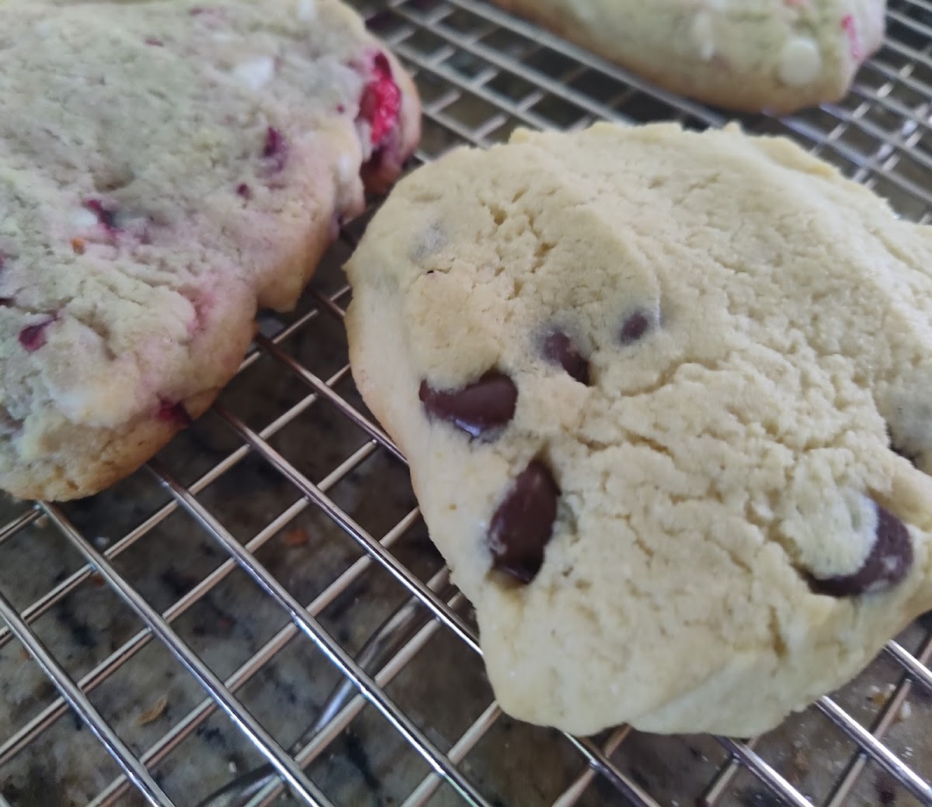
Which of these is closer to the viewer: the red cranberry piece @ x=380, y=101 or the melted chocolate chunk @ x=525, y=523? The melted chocolate chunk, by the look of it.
